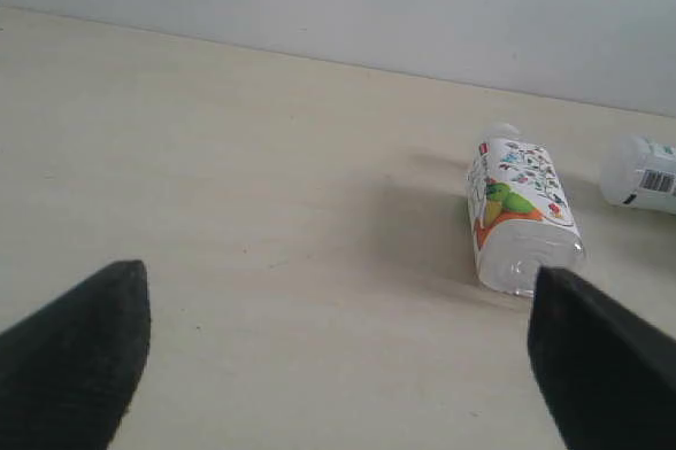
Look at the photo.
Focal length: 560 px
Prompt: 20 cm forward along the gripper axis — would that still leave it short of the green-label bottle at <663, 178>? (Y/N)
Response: Y

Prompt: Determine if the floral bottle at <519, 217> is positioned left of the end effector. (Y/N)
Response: N

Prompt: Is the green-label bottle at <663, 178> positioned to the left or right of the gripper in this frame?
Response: Right

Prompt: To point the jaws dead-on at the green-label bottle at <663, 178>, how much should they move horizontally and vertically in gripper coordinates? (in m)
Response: 0.266 m to the right and 0.113 m down

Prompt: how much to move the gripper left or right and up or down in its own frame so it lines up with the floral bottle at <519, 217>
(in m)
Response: 0.111 m to the right and 0.093 m down

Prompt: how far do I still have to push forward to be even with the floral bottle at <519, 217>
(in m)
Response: 0.224 m

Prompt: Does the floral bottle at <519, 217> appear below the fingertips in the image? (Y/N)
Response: N

